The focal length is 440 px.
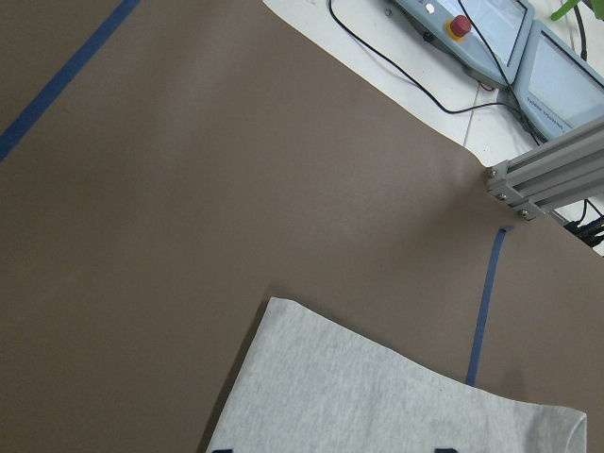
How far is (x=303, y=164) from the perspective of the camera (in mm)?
370

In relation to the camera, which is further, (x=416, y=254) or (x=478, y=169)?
(x=478, y=169)

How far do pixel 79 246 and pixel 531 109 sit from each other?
666 millimetres

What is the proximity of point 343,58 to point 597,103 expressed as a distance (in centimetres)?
51.1

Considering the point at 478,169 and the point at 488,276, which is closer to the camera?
the point at 488,276

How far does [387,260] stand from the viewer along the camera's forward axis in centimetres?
38.0

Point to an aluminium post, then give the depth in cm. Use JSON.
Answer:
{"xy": [547, 175], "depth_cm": 41.4}

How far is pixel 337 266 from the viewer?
35.6cm

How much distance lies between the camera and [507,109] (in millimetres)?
700

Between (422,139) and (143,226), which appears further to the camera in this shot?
(422,139)

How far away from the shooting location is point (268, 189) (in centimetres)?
34.9

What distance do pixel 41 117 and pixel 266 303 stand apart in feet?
0.646

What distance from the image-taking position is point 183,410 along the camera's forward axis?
276 mm

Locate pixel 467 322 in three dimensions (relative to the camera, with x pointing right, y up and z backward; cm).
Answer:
(15.0, -8.5, -39.9)

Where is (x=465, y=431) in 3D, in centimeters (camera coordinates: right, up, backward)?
(13.6, -16.8, -36.4)

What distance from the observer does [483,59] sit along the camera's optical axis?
655 mm

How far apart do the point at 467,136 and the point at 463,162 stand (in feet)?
0.681

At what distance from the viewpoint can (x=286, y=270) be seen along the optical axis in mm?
335
